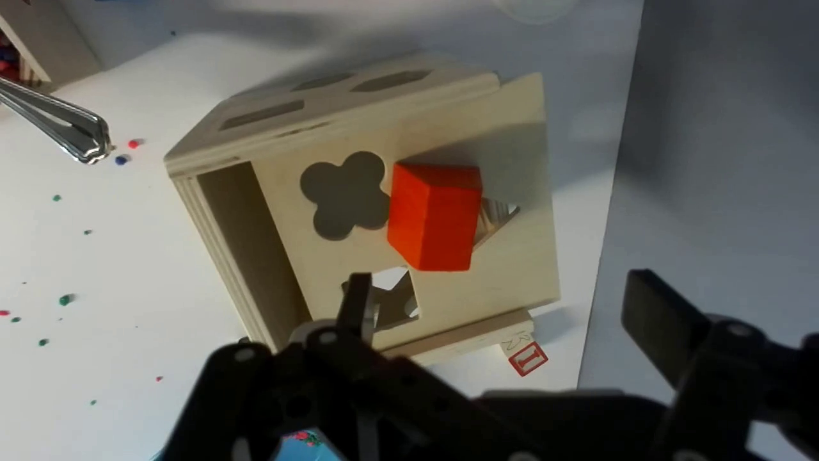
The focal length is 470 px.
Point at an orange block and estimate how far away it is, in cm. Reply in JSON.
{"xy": [436, 189], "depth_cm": 18.8}
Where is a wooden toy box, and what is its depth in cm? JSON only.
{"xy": [425, 109], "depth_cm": 19.0}
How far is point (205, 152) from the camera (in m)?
0.184
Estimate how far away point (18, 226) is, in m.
0.312
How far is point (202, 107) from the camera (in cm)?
30.5
